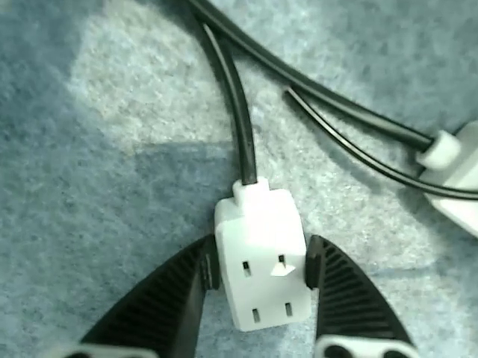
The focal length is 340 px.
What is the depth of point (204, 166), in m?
0.116
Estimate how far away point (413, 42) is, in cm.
9.4
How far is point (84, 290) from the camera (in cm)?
14.9
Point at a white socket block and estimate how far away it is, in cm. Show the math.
Pixel: (259, 234)
Edge pixels: (219, 260), (305, 245)
Apparent size = sqrt((305 - 219)^2 + (260 - 245)^2) = 87 px
Real size: about 2.8 cm
Distance = focal length * real size / apparent size = 340 * 2.8 / 87 = 10.9 cm
